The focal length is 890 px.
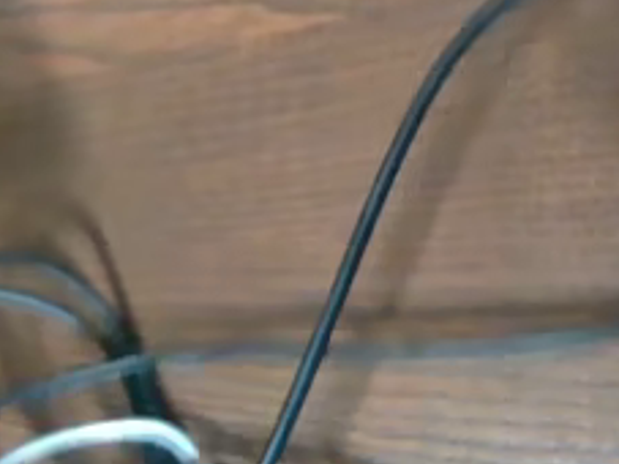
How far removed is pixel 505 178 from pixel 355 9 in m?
0.075

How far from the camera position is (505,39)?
23.3 centimetres

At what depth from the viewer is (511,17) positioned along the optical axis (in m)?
0.234

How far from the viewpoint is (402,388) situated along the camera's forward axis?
23.3 centimetres

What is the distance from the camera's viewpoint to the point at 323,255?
0.256 m

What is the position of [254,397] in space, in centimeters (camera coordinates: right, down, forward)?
(-1.6, 4.8, 26.1)

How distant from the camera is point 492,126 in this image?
23.1 cm

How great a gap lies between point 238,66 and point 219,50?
0.012 meters

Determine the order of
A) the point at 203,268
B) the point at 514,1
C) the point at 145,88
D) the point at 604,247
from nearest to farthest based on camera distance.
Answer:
1. the point at 604,247
2. the point at 514,1
3. the point at 203,268
4. the point at 145,88

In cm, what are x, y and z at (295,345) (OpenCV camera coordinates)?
(-0.4, 3.2, 25.6)

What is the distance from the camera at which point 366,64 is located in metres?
0.259

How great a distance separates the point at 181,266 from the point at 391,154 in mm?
84

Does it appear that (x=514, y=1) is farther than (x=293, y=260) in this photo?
No

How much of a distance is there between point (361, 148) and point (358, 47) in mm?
32

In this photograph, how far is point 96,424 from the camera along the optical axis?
11.75 inches

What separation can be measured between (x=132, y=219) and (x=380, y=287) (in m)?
0.104

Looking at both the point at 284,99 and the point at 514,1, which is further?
the point at 284,99

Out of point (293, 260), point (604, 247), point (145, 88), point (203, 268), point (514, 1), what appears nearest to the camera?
point (604, 247)

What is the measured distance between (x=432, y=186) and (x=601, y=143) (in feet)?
0.153

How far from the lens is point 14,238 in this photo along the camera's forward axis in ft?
1.121

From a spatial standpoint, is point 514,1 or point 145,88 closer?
point 514,1

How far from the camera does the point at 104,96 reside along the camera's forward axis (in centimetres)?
32.6

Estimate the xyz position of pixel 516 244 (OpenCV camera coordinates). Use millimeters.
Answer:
(52, 3, 221)
